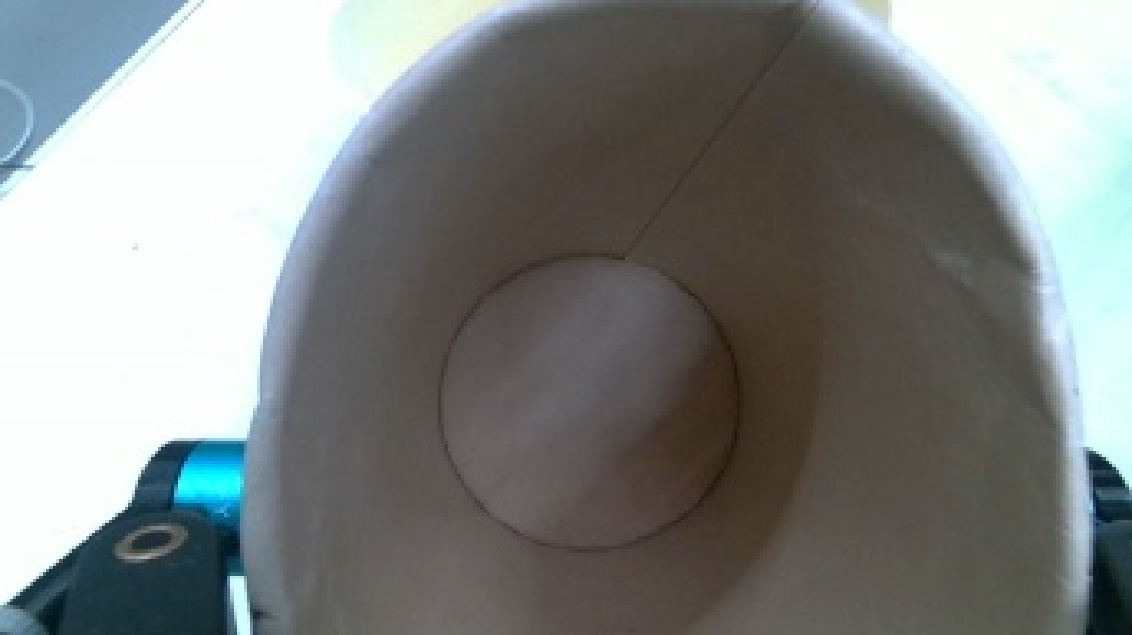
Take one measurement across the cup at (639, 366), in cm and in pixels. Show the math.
Real size ≈ 7.5 cm
Edges: (264, 366), (1071, 366)
Size in the image = 1071 - 264 = 807 px
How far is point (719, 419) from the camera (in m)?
0.166
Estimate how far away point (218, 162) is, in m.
0.392
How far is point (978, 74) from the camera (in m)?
0.390
